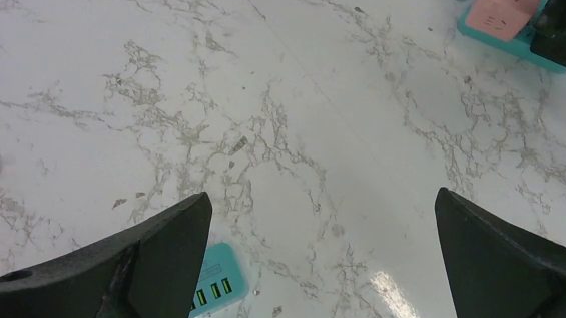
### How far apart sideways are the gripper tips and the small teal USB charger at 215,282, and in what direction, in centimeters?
9.1 cm to the left

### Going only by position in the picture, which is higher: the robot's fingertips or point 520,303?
the robot's fingertips

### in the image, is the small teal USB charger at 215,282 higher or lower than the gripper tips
lower

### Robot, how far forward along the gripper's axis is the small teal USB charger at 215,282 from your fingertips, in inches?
about 1.8 in

